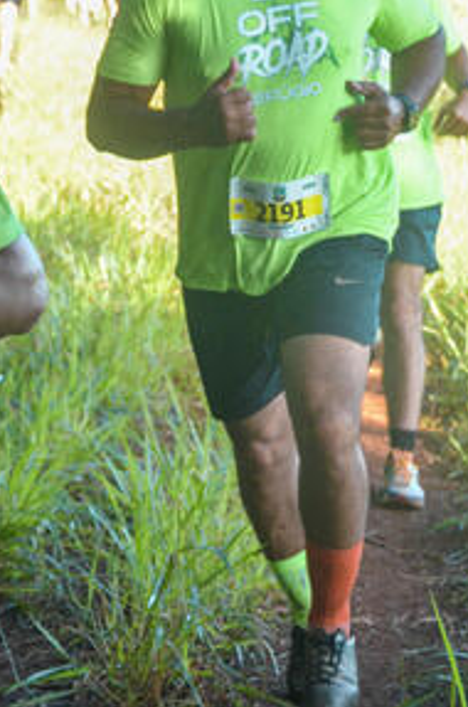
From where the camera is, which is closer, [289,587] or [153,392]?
[289,587]

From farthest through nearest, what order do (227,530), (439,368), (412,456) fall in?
(439,368) > (412,456) > (227,530)

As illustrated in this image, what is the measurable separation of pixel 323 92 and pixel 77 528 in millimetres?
1485

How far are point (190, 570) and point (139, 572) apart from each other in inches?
6.8

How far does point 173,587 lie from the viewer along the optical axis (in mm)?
4207

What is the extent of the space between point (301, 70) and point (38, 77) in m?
10.2

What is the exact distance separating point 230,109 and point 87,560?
1.51 metres

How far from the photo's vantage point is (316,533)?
4.14 m

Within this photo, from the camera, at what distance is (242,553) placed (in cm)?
473

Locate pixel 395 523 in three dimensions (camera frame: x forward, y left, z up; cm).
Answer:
(591, -52, -55)

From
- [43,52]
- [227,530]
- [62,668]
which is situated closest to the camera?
[62,668]

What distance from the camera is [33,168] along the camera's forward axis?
31.6ft

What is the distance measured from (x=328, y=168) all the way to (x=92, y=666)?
4.05 ft

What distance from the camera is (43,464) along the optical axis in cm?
534

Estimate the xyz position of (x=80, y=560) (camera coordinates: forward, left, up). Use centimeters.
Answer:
(483, 41, -55)

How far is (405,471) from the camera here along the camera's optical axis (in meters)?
6.07

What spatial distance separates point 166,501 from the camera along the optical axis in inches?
196

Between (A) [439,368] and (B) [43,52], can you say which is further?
(B) [43,52]

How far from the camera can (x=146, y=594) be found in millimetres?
4127

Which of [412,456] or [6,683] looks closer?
[6,683]

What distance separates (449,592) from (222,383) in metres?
1.26

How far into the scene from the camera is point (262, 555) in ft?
15.2

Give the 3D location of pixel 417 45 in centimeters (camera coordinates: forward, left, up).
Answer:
(451, -45, 76)
